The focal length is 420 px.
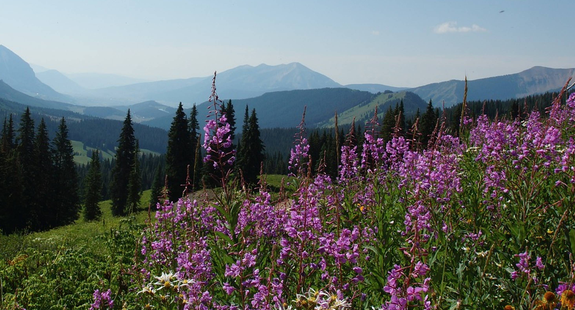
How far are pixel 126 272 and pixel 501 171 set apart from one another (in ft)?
19.7

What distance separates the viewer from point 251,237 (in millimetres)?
5232

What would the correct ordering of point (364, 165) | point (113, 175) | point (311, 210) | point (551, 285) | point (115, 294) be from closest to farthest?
point (551, 285)
point (311, 210)
point (115, 294)
point (364, 165)
point (113, 175)

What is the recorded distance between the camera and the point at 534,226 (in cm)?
436

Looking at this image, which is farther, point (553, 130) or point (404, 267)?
point (553, 130)

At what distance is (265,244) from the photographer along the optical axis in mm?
5387

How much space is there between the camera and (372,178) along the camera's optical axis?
7731mm

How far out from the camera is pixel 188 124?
64531mm

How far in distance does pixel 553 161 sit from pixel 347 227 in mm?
2474

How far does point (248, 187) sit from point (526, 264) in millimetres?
3882

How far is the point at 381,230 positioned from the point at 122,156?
215ft

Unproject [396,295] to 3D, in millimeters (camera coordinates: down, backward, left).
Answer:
(896, -2664, -696)

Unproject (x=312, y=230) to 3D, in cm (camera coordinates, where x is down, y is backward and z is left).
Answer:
(76, -418, -25)

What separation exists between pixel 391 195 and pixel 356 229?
3.44 meters

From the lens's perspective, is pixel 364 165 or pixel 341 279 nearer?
pixel 341 279

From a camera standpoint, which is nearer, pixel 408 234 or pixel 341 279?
pixel 341 279

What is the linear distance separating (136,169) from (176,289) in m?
62.7

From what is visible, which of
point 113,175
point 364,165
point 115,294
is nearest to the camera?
point 115,294

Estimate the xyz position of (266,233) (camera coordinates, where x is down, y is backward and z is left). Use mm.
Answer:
(1011, -5394, 268)

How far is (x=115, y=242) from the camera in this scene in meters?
11.6

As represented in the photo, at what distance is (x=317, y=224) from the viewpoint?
12.9 feet

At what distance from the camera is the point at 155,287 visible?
4.49m

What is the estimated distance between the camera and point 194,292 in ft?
10.9
